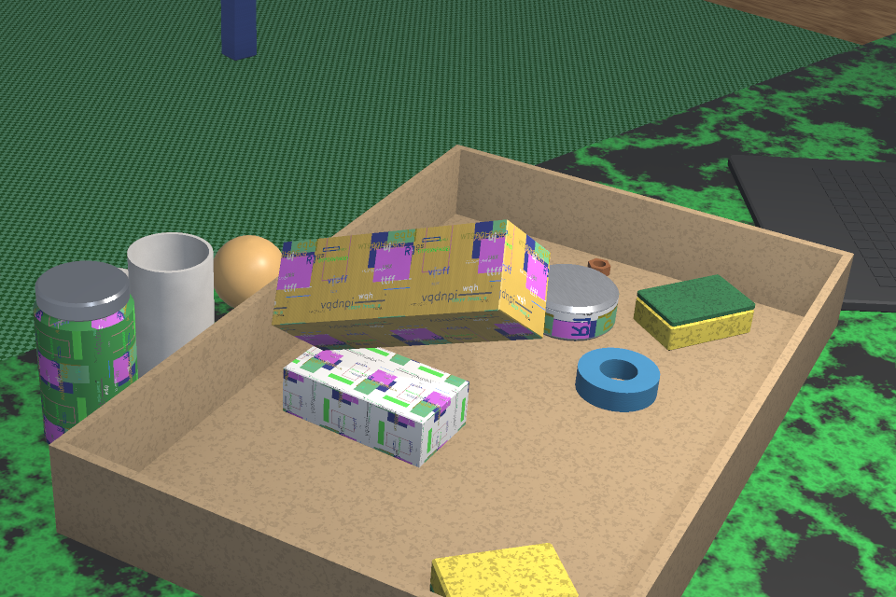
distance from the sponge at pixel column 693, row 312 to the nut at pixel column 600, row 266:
143 millimeters
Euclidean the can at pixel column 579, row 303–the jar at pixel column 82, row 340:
440 millimeters
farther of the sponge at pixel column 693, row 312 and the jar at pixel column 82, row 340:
The sponge
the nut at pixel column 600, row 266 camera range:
1374 millimeters
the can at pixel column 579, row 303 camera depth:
1248 millimeters
